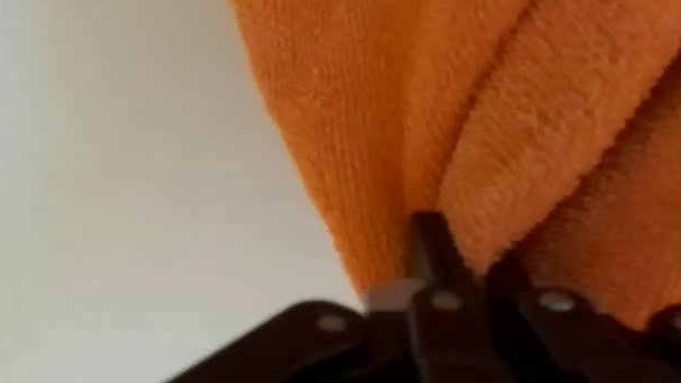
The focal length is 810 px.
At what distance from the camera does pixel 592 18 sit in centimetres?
15.6

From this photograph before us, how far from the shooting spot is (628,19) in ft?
0.509

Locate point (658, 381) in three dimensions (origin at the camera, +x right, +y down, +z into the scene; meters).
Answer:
(0.039, 0.023, 0.102)

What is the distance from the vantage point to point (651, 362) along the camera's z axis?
106mm

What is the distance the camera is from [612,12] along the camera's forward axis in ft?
0.510

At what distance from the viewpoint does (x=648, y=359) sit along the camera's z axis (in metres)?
0.108

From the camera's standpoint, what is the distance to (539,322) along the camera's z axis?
0.123 m

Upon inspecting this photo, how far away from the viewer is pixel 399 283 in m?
0.147

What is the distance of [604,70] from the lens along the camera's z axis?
156 mm

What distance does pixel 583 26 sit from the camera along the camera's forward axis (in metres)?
0.157
